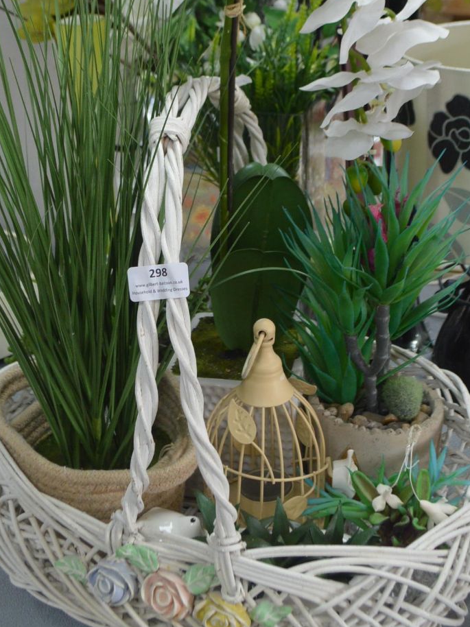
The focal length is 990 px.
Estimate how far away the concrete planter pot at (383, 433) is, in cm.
74.0
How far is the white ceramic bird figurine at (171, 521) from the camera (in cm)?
67.4
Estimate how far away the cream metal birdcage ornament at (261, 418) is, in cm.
71.3
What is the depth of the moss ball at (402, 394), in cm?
75.3
